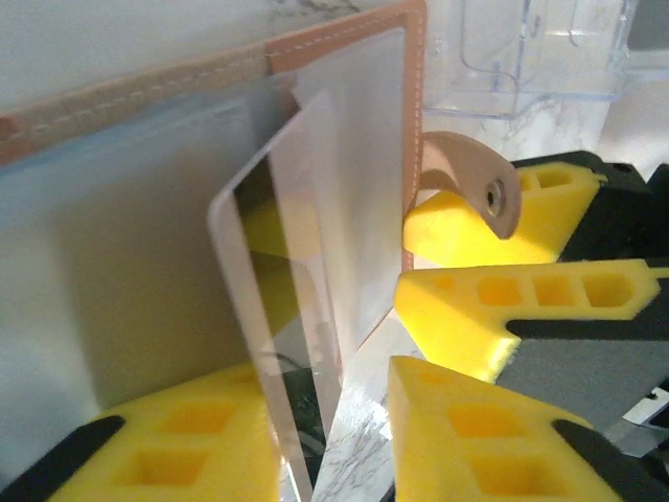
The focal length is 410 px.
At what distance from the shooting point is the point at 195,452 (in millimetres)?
58

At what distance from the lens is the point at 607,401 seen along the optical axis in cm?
9.7

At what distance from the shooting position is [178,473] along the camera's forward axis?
0.197 ft

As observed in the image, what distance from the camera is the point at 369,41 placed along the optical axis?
98mm

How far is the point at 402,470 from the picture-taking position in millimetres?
77

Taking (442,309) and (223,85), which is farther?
(442,309)

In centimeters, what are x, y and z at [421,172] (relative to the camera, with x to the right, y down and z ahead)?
(2.8, -2.5, 13.1)

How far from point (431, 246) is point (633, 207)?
0.065 metres

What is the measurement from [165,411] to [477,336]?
70 millimetres

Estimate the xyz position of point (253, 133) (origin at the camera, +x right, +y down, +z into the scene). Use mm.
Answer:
(-15, -21, 76)

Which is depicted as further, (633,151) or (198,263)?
(633,151)

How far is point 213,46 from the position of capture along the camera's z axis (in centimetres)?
7.4

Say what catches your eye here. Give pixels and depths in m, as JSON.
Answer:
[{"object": "card", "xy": [282, 293], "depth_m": 0.082}]

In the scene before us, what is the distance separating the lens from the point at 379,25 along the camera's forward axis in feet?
0.331

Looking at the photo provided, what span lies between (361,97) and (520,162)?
0.078 metres

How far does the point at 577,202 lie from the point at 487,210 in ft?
0.123

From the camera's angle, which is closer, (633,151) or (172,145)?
(172,145)

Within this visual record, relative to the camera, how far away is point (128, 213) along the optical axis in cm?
6.6
